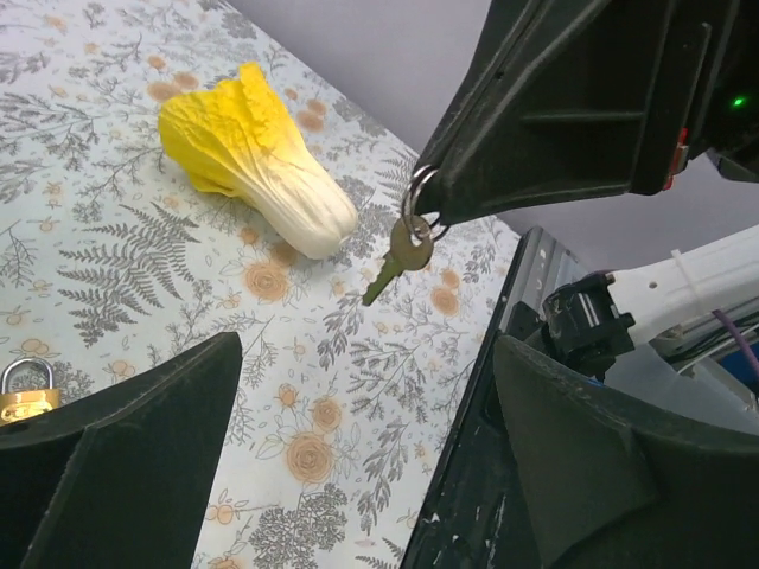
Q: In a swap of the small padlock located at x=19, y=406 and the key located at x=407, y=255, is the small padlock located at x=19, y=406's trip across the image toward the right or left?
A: right
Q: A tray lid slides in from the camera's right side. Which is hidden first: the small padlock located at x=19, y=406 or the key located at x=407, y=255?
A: the key
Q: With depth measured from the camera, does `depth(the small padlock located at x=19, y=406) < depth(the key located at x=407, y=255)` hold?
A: no
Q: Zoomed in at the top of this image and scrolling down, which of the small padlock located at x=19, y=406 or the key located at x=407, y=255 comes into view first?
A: the key
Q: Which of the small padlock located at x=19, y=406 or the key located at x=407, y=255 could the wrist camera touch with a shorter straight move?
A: the key
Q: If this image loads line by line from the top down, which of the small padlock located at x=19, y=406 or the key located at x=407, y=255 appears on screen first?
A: the key
